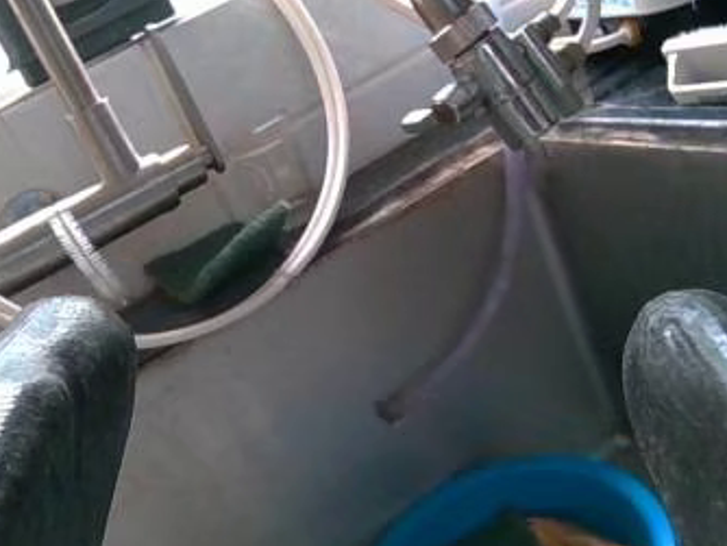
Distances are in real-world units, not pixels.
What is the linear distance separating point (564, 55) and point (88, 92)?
220 millimetres

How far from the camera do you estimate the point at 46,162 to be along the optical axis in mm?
448

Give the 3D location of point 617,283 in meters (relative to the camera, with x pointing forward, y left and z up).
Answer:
(0.461, -0.132, -0.006)

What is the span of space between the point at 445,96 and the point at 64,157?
23.7 centimetres

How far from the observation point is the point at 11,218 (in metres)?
0.445

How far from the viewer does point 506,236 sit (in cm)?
48.6

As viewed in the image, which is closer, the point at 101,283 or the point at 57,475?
the point at 57,475

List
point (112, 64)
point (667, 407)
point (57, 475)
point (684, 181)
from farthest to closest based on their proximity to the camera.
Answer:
point (112, 64), point (684, 181), point (667, 407), point (57, 475)

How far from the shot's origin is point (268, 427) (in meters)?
0.454

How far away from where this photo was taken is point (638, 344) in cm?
10.0

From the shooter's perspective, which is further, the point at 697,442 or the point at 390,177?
the point at 390,177

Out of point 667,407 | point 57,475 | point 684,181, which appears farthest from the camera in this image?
point 684,181

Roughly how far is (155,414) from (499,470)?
0.194 m

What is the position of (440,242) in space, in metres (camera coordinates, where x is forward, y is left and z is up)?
(0.475, -0.041, 0.016)

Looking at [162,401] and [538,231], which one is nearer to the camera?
[162,401]

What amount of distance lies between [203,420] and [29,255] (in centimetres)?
11.9

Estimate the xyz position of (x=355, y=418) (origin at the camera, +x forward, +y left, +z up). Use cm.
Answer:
(47.4, 0.5, -8.0)

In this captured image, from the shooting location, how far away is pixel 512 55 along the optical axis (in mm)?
306

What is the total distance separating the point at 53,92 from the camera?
1.451 ft

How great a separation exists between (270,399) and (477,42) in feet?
0.741

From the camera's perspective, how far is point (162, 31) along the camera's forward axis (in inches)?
18.06

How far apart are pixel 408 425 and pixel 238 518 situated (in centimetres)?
10.7

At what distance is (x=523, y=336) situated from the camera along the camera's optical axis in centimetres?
50.5
